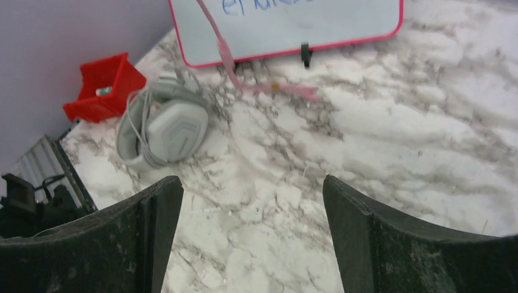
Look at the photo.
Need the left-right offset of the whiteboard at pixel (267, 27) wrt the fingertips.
18 millimeters to the right
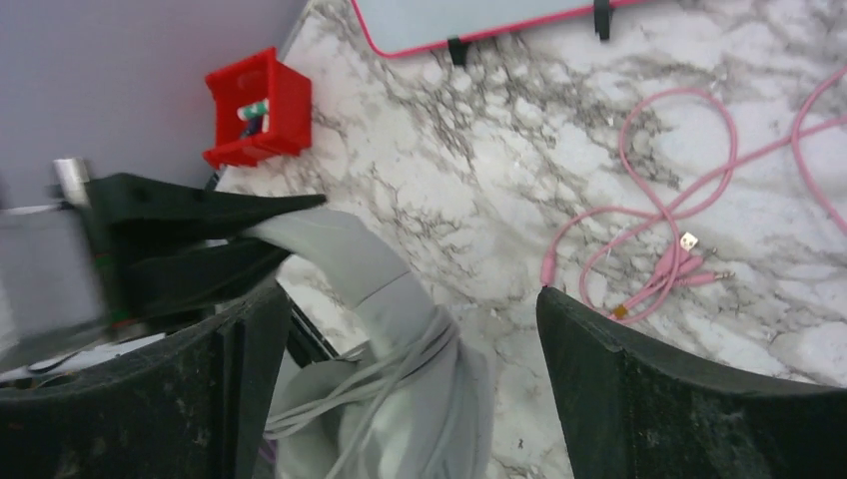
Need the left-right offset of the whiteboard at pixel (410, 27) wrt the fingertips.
12 millimeters to the left
